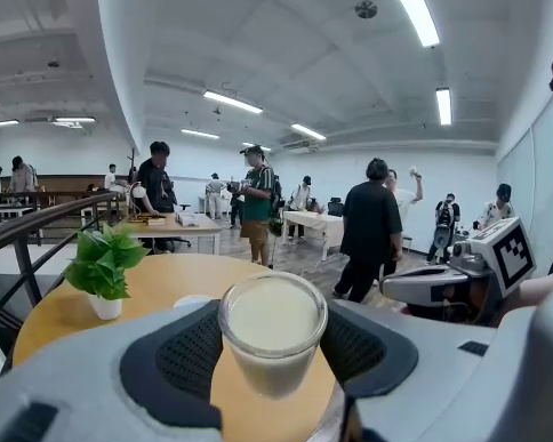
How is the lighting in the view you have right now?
Bright, from ceiling lights

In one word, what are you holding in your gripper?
Glass

Which is nearer to the camera, would you say: the cup at (273, 327) or the surface at (297, 234)?
The cup at (273, 327) is nearer the lens.

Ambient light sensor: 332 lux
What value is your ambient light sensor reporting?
332 lux

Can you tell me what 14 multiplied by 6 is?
14 multiplied by 6 is 84.

Estimate how far the surface at (121, 169) lies from the cup at (273, 327) in the physical scene. Use metres. Round it.
Somewhere around 6.5 meters.

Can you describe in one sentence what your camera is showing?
A gripper holds a glass of pale, milky-looking contents above a round wooden table with a potted green plant, while several people stand and work in a large white room behind it.

